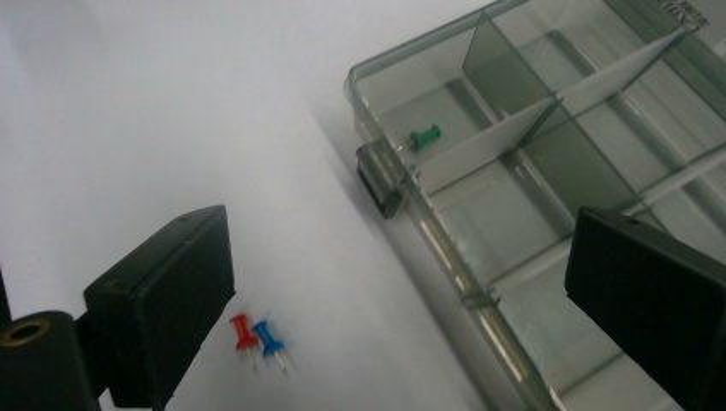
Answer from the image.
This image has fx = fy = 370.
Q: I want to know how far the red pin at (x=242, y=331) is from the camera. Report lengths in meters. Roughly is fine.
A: approx. 0.15 m
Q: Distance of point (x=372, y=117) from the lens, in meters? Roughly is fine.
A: approx. 0.14 m
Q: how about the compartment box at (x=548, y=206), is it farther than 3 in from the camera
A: yes
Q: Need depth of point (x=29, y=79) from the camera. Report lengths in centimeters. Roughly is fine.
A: approx. 19 cm
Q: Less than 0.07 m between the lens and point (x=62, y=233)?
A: no
